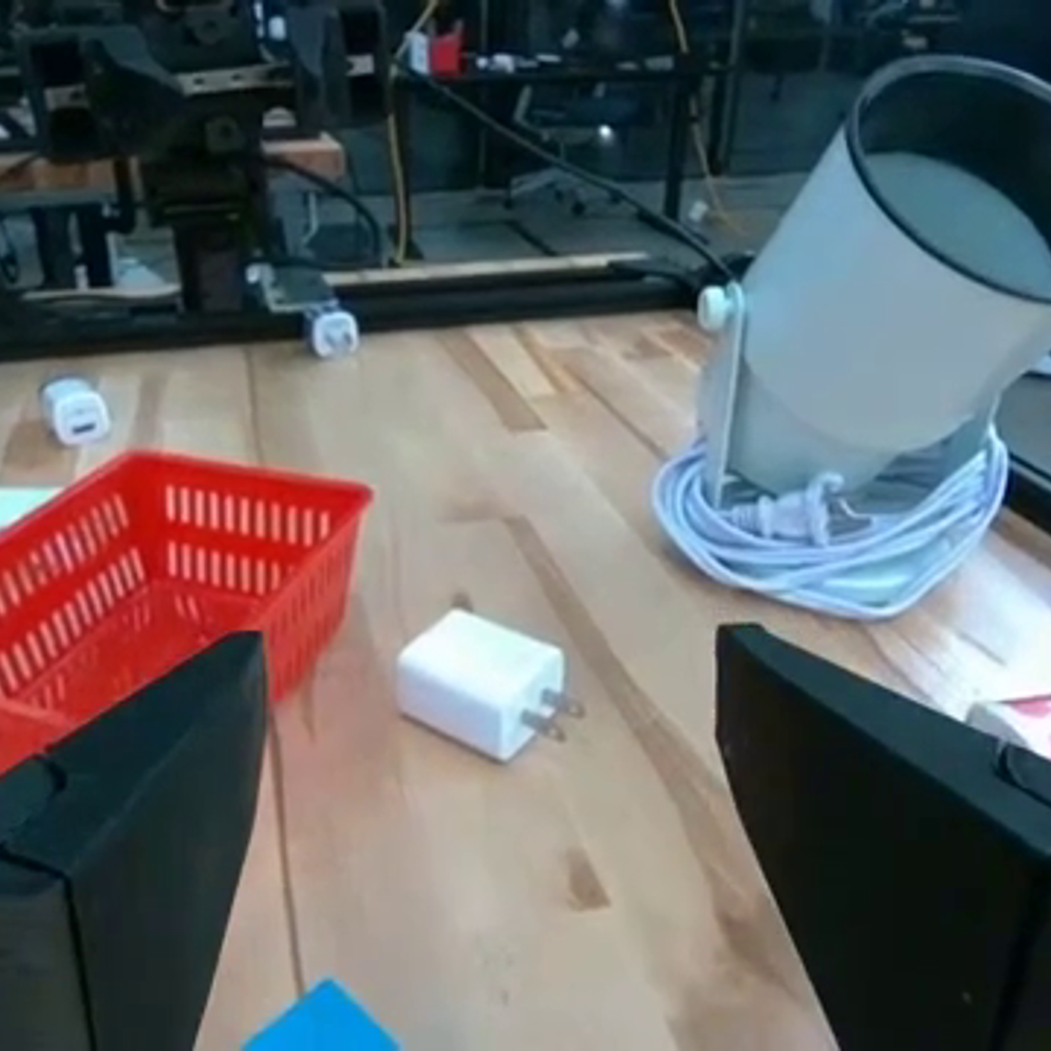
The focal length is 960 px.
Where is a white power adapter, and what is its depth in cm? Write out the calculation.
Location: (480, 675)
Opposite edges: (408, 647), (555, 718)
Size in pixels = sqrt((555 - 408)**2 + (718 - 647)**2) = 163 px
Actual size ~ 5.6 cm
Depth = focal length * actual size / size in pixels = 960 * 5.6 / 163 = 33.0 cm
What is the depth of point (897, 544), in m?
0.378
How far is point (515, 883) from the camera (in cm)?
27.0
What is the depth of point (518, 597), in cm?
40.0
